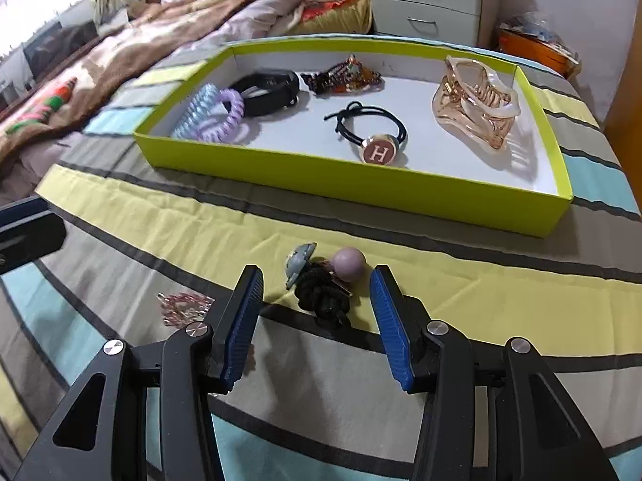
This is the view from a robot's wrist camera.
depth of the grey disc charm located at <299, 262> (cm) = 11.5
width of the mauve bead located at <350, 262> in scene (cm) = 1.5
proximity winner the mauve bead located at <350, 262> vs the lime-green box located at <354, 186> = mauve bead
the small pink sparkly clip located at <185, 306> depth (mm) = 125
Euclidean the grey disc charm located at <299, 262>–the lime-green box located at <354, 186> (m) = 0.047
